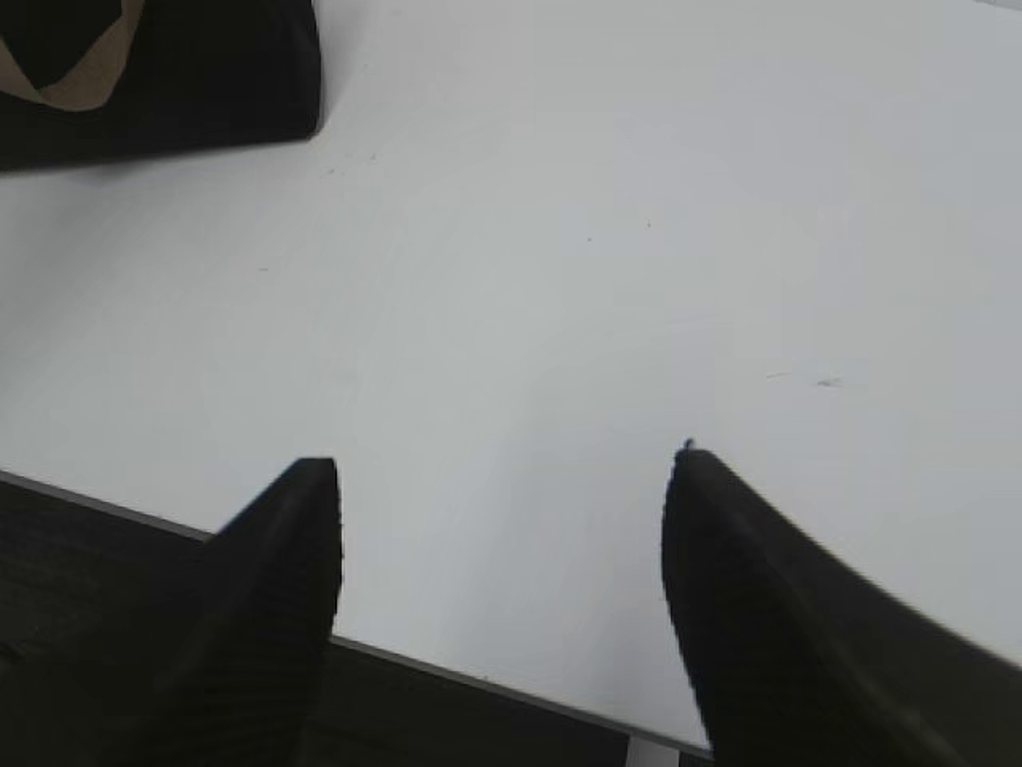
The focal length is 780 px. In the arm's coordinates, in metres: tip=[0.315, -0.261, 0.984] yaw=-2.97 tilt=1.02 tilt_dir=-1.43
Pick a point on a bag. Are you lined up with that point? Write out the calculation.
Bag: pixel (160, 79)
Going straight down, the gripper lands at: (471, 739)
Error right in the image ~ -0.164 m
Error up in the image ~ 0.300 m
Image right, in the arm's axes = (cos(yaw), sin(yaw)) = (cos(-2.97), sin(-2.97)) = (-0.985, -0.171)
Image up, in the arm's axes = (-sin(yaw), cos(yaw)) = (0.171, -0.985)
Move = error right * image right + error up * image up = -0.164 * (-0.985, -0.171) + 0.300 * (0.171, -0.985) = (0.213, -0.267) m
Goal = tip + move = (0.315, -0.261) + (0.213, -0.267) = (0.528, -0.528) m
Length of the move = sqrt(0.213**2 + (-0.267)**2) = 0.342 m
Lined up (within 0.02 m)? 0.342 >= 0.02, so no
